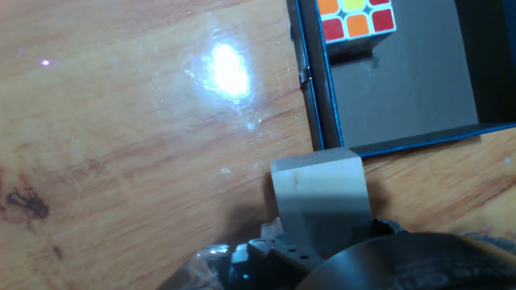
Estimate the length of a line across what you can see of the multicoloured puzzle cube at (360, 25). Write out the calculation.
Real size ~ 5.2 cm
Edges: (323, 27), (395, 24)
Size in the image = sqrt((395 - 323)**2 + (27 - 24)**2) = 72 px
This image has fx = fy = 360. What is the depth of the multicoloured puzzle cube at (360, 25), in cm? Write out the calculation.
Depth = focal length * real size / size in the image = 360 * 5.2 / 72 = 26.0 cm
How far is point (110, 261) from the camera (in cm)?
30.7
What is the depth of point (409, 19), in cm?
32.4
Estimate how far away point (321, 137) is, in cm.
28.2
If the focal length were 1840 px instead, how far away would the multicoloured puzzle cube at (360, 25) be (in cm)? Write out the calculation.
Depth = focal length * real size / size in the image = 1840 * 5.2 / 72 = 132.9 cm
